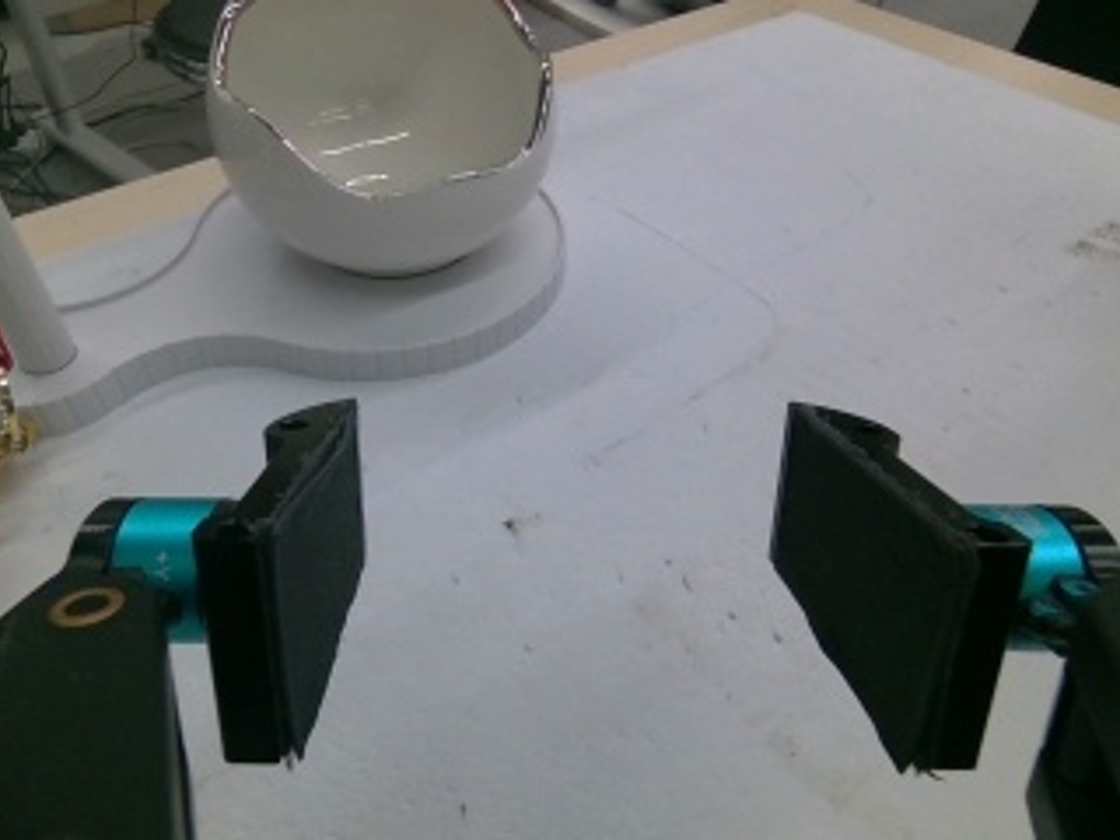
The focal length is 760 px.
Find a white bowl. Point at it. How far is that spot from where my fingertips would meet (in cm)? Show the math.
Where the fingertips would meet: at (562, 470), depth: about 11.4 cm
White bowl: at (379, 96), depth: about 34.6 cm
Ahead = object depth - fingertip depth = 34.6 - 11.4 = 23.2 cm
Right of the fingertips: about -6.3 cm
Down from the fingertips: about -15.6 cm
Distance = sqrt(ahead^2 + right^2 + down^2) = sqrt(23.2^2 + (-6.3)^2 + (-15.6)^2) = 28.7 cm
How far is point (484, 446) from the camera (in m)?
0.28
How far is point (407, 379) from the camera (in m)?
0.30
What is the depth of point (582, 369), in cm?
30.5
